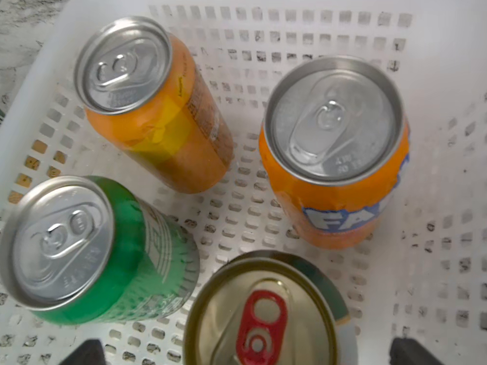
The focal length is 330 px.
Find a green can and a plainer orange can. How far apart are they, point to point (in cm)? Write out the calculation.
Green can: at (97, 257), depth ≈ 13.1 cm
Plainer orange can: at (336, 128), depth ≈ 12.6 cm
Difference in the image plane ≈ 10.6 cm
Depth difference = 13.1 - 12.6 = 0.5 cm
Distance = √(difference in the image plane² + depth difference²) = √(10.6² + 0.5²) = 10.6 cm
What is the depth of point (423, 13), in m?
0.168
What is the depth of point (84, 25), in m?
0.204
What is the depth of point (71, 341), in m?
0.227
